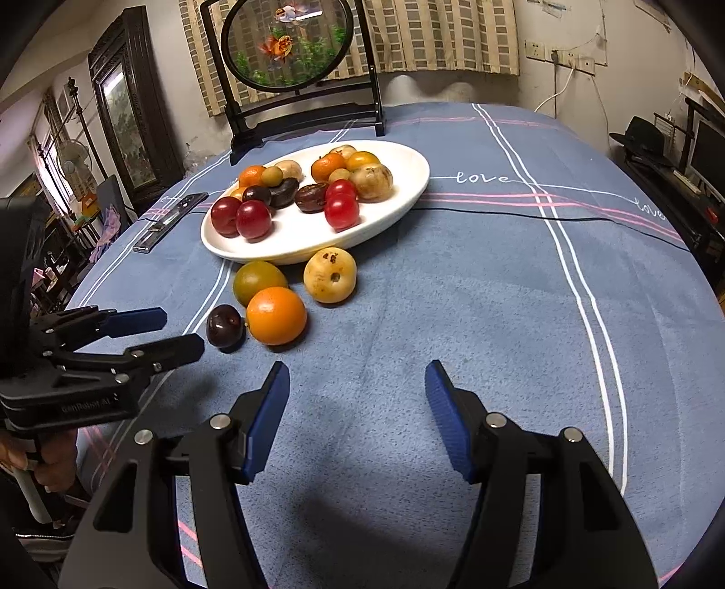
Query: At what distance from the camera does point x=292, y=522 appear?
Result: 0.099 meters
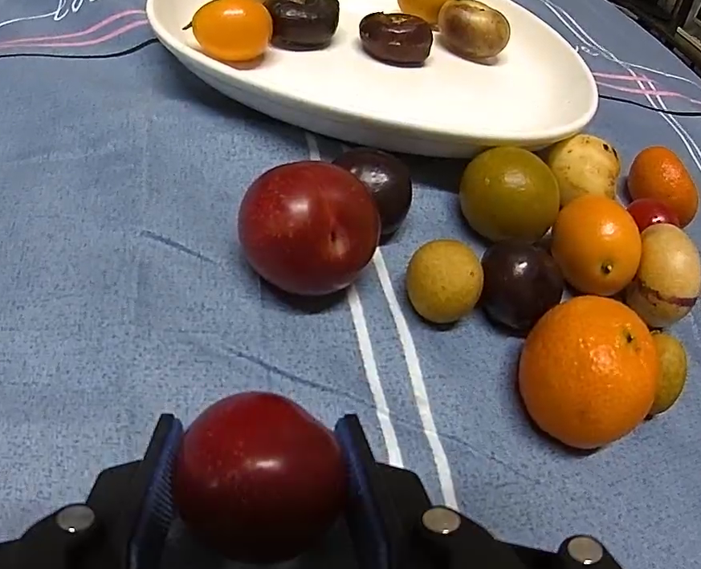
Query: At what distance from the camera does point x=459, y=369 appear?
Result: 0.150 meters
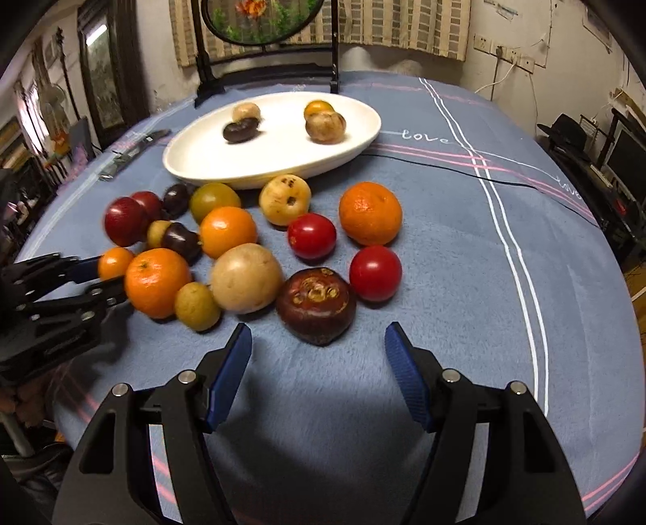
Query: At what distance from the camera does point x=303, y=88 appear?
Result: 0.473 meters
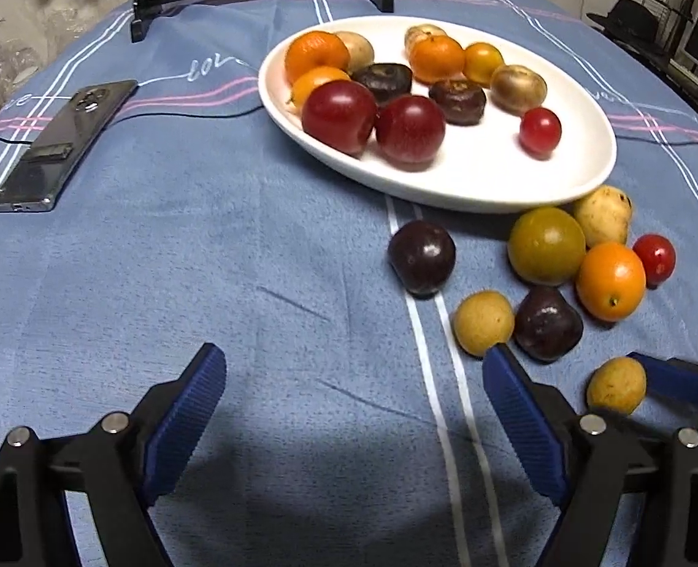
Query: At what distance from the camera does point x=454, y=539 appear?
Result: 0.107 meters
